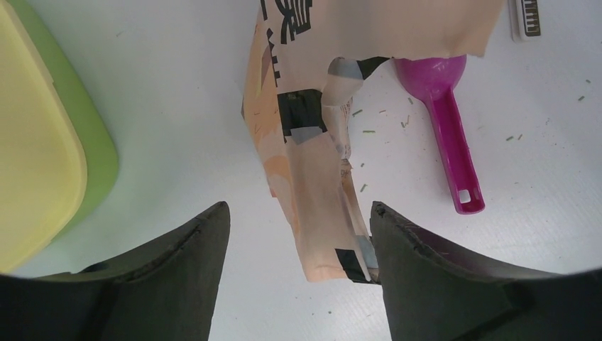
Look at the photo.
Q1. Estimate the true distance between point <500, 24> and point <155, 219>. Give it in inches.
A1. 16.8

Q2. Say how much deeper point <155, 219> sits than point <423, 132>. Give it in inches.
A2. 2.9

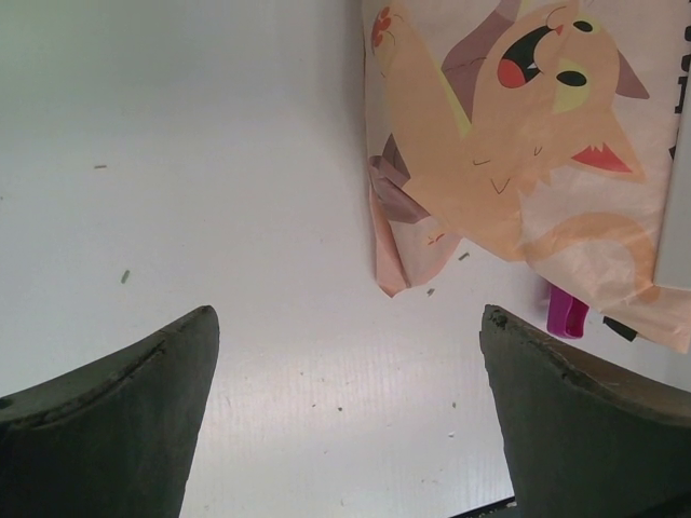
Q3. Estimate the true distance between point <587, 149> and point <136, 413>. Give it in inches.
A3. 8.7

Q4. Say how much deeper point <346, 317> sits than point <587, 149>. Give it in inches.
A4. 3.7

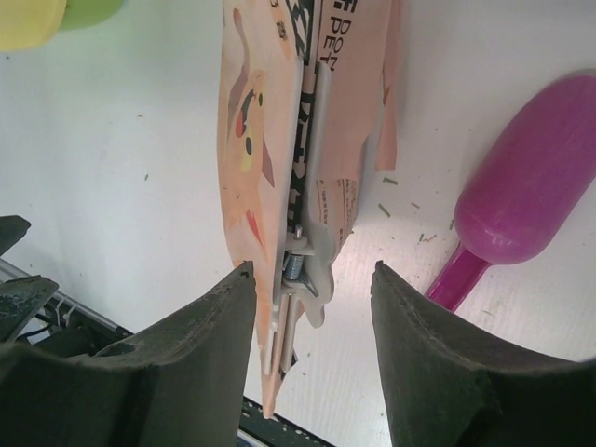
Q5. Estimate the true distance between point <335, 373> and point <427, 314>. Give it in inches.
A5. 11.8

